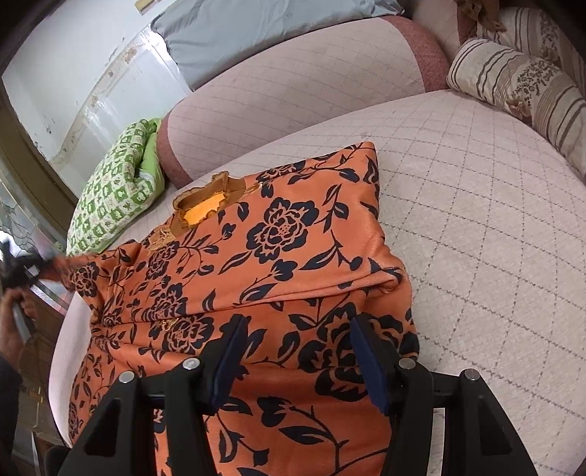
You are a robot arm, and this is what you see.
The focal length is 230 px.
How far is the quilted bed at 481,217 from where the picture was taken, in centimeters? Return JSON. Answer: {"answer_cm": 13.1}
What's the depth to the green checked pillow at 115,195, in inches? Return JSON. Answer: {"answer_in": 18.9}
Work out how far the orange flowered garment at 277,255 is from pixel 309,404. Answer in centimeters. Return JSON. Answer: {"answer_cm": 11.8}
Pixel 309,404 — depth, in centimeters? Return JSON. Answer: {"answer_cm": 10.3}
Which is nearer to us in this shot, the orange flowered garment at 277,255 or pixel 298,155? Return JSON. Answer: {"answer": "orange flowered garment at 277,255"}
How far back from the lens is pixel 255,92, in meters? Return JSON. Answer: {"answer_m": 0.421}
